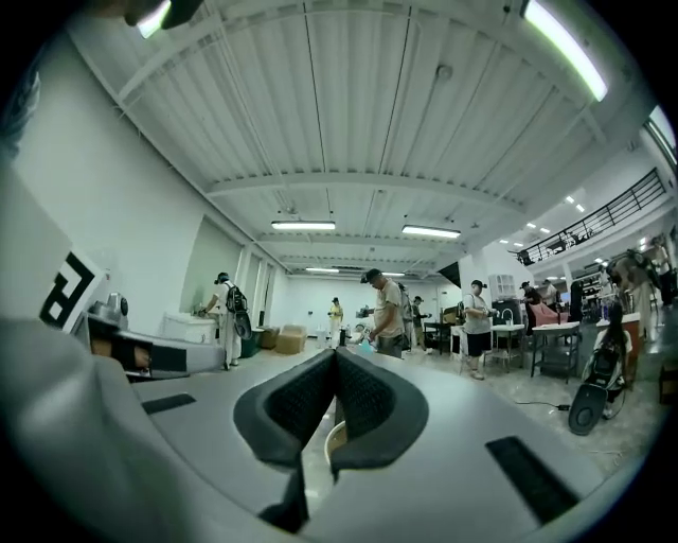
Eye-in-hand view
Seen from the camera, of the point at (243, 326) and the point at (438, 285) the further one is the point at (438, 285).
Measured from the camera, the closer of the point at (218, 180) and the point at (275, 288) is the point at (218, 180).
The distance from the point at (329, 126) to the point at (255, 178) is 1.27 m.
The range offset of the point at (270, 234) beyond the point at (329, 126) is 2.42 m.
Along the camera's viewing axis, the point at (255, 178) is 1.96 m out.
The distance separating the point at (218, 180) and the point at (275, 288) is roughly 3.52 m.
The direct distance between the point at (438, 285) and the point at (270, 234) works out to 5.43 m.
